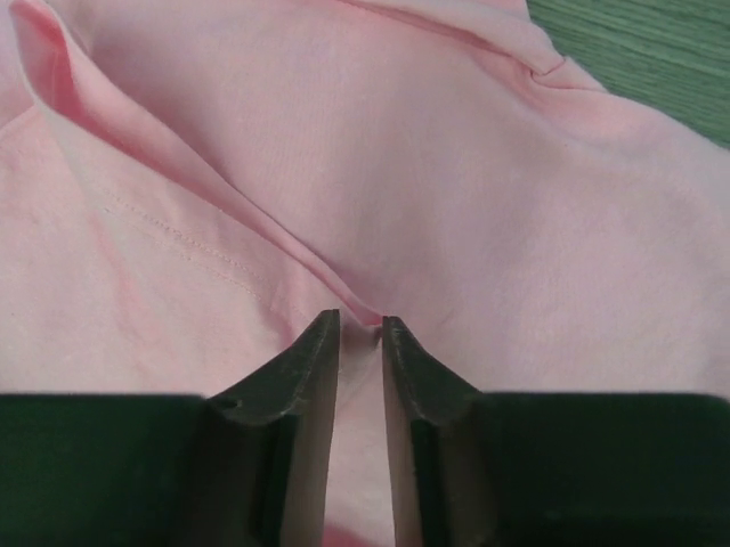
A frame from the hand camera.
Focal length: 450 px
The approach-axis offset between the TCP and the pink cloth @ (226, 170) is 5.6 cm.
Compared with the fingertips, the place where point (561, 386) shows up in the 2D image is lower.
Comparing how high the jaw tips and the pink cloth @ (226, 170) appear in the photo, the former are lower.
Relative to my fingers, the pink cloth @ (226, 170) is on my left.
